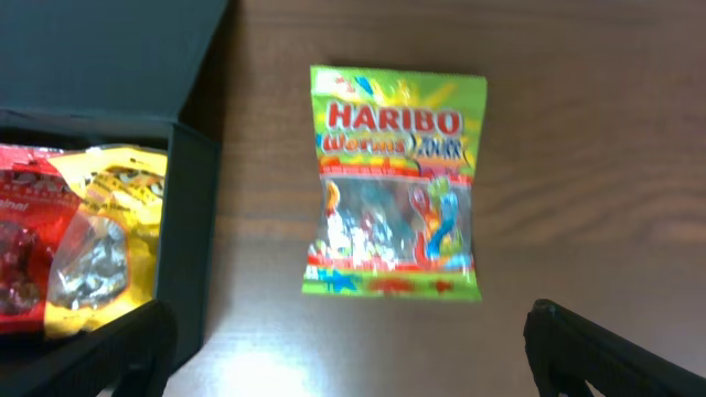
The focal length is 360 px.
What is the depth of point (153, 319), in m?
0.086
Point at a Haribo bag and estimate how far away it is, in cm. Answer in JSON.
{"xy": [398, 119], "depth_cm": 28.8}
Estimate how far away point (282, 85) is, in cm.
32.0
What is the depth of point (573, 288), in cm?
30.4
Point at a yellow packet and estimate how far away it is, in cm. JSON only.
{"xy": [104, 265], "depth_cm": 26.6}
